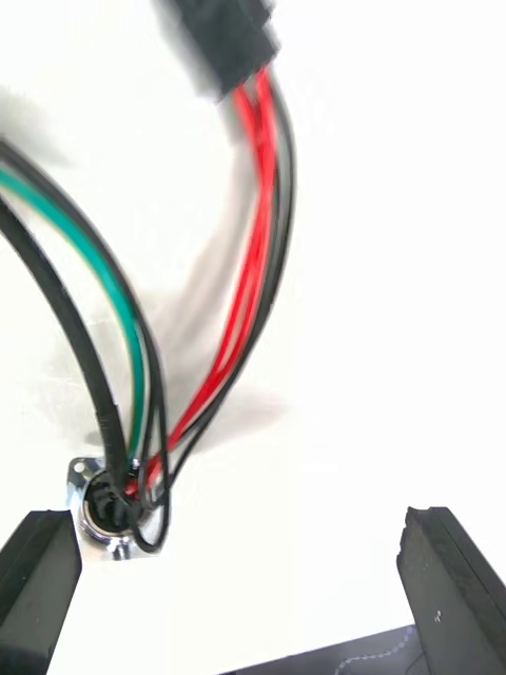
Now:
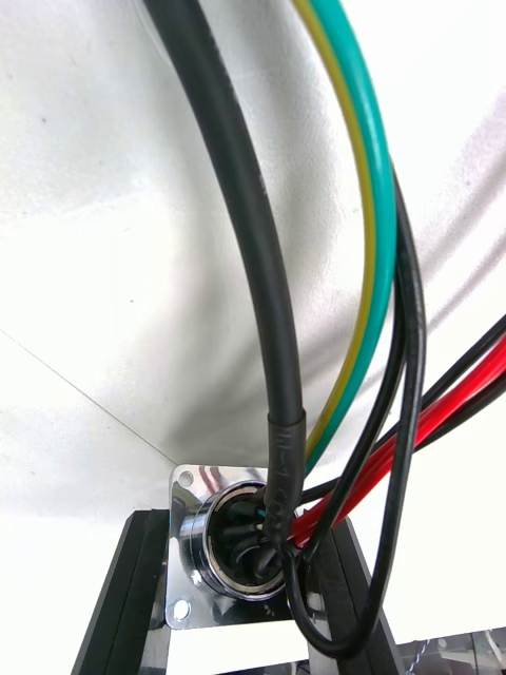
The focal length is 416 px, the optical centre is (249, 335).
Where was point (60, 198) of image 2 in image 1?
out of view
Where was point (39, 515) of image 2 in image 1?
out of view
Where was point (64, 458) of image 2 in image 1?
out of view
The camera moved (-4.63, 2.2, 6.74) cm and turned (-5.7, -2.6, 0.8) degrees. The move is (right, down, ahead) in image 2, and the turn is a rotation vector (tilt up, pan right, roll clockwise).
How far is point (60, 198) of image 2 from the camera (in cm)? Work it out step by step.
Same point in image 1: out of view, so can't triangulate
Depth ≈ 6.2 cm
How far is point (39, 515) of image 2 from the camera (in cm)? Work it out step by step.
Same point in image 1: out of view, so can't triangulate
Depth ≈ 11.6 cm
